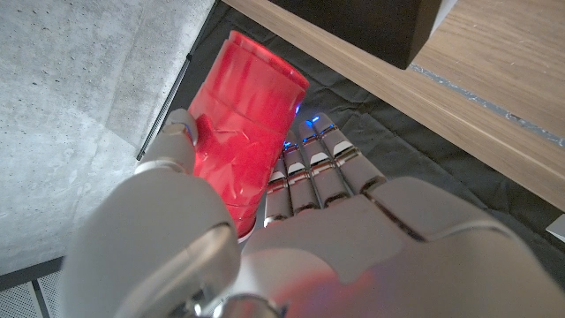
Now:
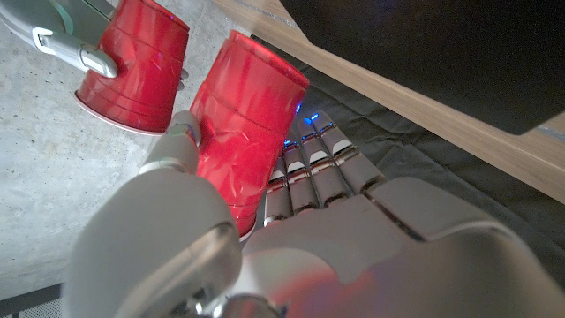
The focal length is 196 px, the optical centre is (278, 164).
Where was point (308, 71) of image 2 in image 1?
[274, 42]
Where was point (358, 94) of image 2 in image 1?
[323, 66]
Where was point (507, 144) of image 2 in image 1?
[435, 106]
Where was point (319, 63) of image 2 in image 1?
[284, 31]
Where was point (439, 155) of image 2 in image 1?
[389, 121]
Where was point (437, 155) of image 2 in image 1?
[388, 122]
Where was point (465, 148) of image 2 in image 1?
[410, 115]
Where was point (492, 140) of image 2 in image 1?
[425, 104]
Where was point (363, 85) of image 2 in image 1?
[325, 55]
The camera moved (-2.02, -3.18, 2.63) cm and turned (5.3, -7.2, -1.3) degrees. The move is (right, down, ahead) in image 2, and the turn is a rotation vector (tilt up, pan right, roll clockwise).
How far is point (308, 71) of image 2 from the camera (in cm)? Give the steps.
Match in image 1: (274, 42)
Lens distortion: small, but non-square pixels can throw off triangulation
Estimated depth ≈ 72.0 cm
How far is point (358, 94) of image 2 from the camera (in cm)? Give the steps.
Match in image 1: (323, 66)
Lens distortion: small, but non-square pixels can throw off triangulation
Estimated depth ≈ 61.9 cm
